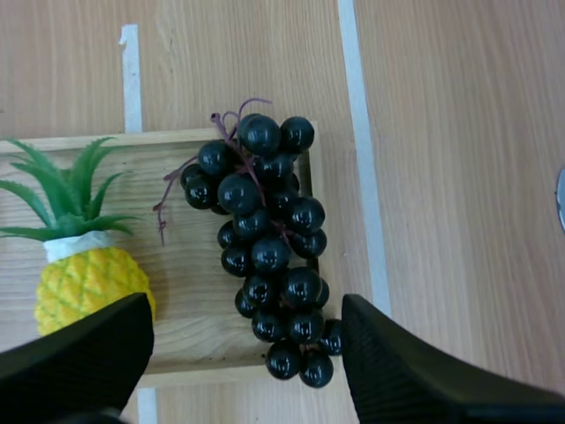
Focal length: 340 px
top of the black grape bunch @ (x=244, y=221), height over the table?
It reaches 69 mm.
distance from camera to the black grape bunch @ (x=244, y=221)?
The depth is 188 mm.
